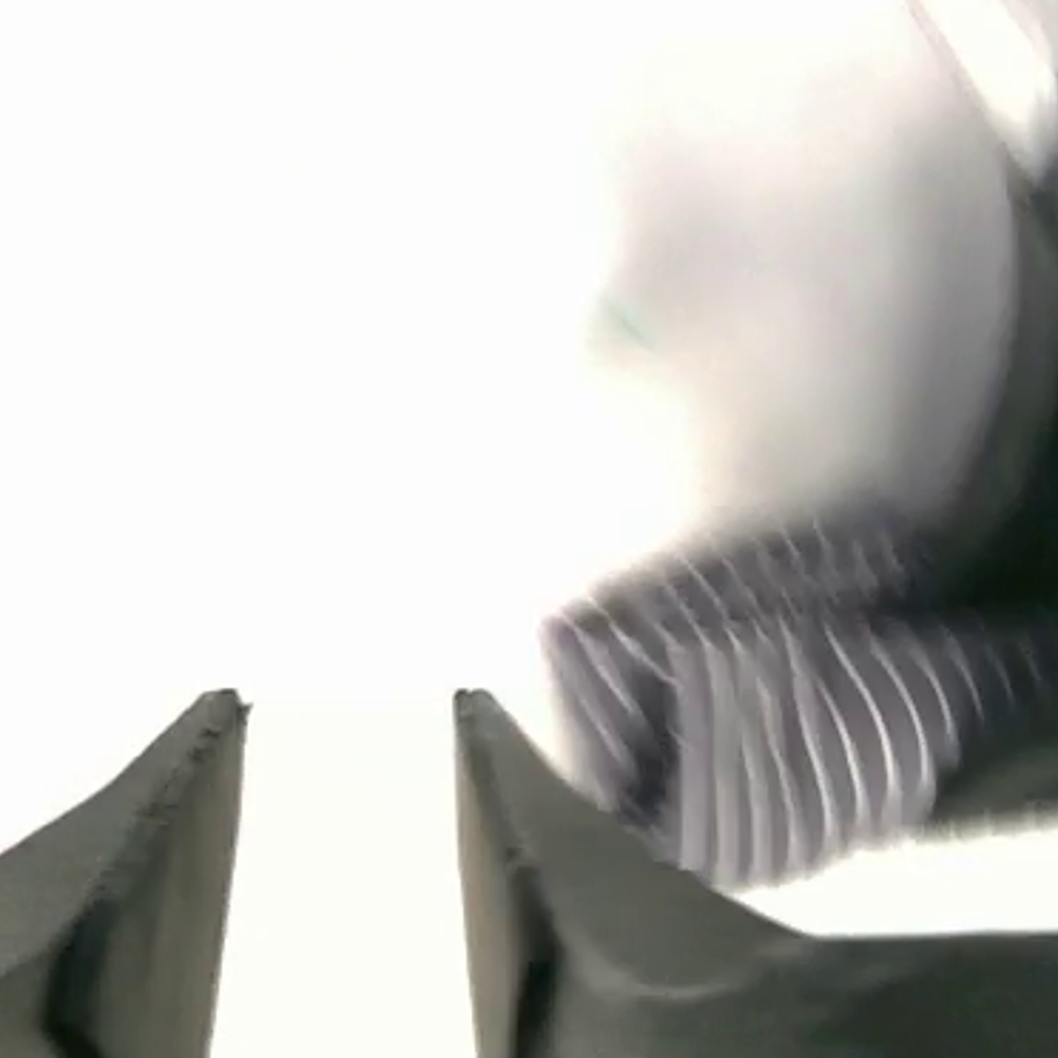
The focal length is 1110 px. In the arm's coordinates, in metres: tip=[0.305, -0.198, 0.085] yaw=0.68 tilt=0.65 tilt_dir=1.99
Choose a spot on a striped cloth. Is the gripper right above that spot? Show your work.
Striped cloth: at (769, 712)
Where the gripper would land: (290, 558)
Offset right in the picture ≈ 0.096 m
Offset up in the picture ≈ -0.031 m
Picture right, in the arm's axes = (cos(yaw), sin(yaw)) = (cos(0.68), sin(0.68)) = (0.778, 0.629)
Picture up, in the arm's axes = (-sin(yaw), cos(yaw)) = (-0.629, 0.778)
Move = offset right · picture right + offset up · picture up = 0.096 · (0.778, 0.629) + (-0.031) · (-0.629, 0.778) = (0.094, 0.036) m
New position = tip + move = (0.305, -0.198) + (0.094, 0.036) = (0.399, -0.162) m
Length of the move = √(0.094² + 0.036²) = 0.101 m
Lined up (within 0.02 m)? 0.101 ≥ 0.02, so no
